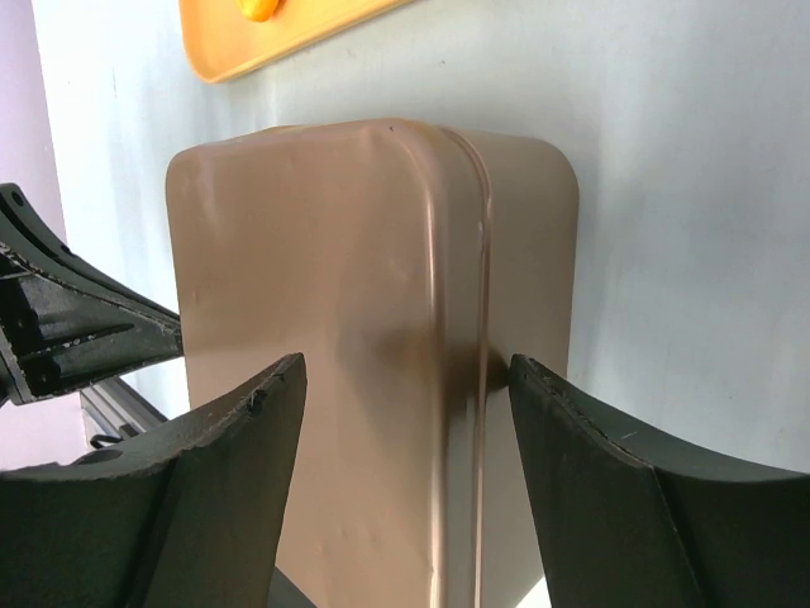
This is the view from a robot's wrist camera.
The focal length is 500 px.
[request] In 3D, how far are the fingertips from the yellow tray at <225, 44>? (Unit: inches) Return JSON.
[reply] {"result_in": 9.7}
